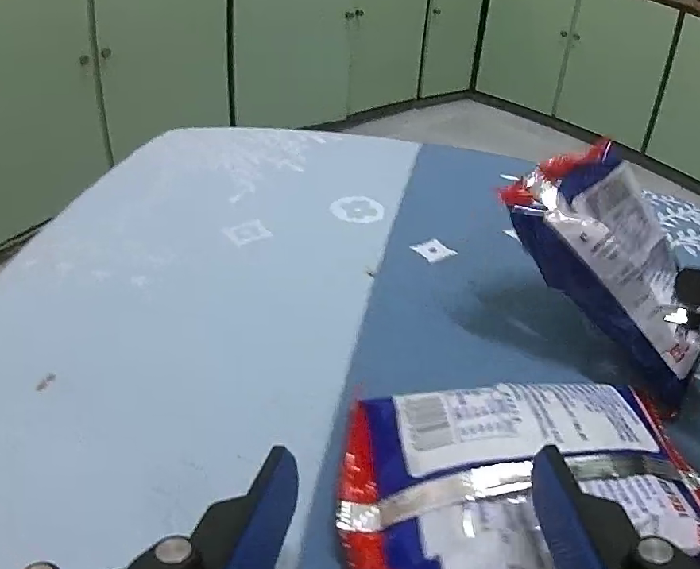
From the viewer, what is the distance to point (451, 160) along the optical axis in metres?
0.356

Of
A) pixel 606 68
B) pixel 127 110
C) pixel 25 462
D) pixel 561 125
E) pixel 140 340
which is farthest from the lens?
pixel 561 125

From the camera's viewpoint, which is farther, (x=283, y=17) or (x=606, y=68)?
(x=606, y=68)

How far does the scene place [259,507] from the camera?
0.090 m

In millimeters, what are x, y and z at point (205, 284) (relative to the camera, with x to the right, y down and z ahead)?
(-72, -1, 237)

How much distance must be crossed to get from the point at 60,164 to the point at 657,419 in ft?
4.831

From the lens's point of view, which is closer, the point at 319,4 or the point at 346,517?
the point at 346,517

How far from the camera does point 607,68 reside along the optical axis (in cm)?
179.6

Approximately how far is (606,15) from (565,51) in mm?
278

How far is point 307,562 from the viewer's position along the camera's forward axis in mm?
130

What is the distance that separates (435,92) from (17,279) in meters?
2.235

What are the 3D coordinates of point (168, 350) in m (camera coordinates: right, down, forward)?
(-0.080, 0.027, 0.202)

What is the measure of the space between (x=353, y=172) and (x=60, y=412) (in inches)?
9.47

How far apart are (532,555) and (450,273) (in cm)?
16.0

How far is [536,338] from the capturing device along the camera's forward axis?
0.208 m

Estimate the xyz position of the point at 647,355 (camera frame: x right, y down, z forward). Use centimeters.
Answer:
(12.3, 2.8, 17.5)

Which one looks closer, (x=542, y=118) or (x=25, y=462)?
(x=25, y=462)

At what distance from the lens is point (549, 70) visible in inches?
79.25

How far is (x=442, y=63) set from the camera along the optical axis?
2124 millimetres

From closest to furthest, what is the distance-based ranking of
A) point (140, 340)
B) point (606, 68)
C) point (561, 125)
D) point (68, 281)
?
point (140, 340) → point (68, 281) → point (606, 68) → point (561, 125)

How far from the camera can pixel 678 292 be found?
17.9 centimetres

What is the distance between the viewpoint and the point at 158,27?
3.938ft

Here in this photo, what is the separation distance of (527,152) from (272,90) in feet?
3.292
